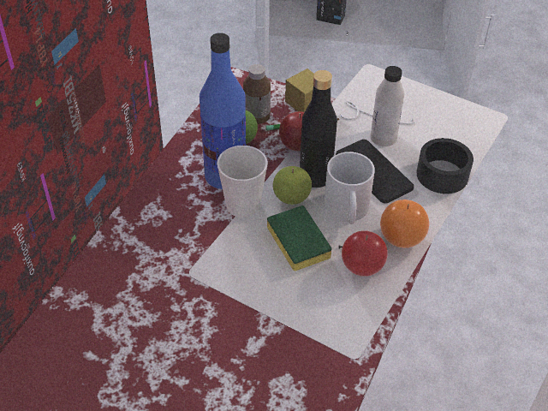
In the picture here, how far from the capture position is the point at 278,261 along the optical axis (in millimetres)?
1385

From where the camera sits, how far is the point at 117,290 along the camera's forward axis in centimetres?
134.2

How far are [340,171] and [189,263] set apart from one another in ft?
1.014

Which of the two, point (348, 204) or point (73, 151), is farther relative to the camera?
point (73, 151)

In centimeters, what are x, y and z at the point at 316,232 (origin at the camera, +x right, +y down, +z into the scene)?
(7.1, 4.5, 139.4)

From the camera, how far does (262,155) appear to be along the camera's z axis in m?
1.406

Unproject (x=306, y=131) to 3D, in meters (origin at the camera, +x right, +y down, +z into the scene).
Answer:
(0.056, -0.125, 1.412)

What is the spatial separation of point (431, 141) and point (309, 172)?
0.234 meters

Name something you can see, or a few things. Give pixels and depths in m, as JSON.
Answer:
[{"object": "bottle", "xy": [258, 93], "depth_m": 1.557}, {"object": "sponge", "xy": [299, 238], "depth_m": 1.385}]

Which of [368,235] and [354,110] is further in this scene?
[354,110]

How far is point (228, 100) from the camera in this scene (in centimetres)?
135.3

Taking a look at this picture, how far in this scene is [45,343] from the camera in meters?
1.273

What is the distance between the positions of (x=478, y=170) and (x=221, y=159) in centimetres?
153.0

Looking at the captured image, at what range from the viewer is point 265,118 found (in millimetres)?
1612

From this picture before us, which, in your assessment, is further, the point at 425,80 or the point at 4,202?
the point at 425,80

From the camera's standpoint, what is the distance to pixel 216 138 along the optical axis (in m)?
1.405

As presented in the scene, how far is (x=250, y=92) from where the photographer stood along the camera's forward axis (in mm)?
1558

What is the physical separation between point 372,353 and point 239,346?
0.204 meters
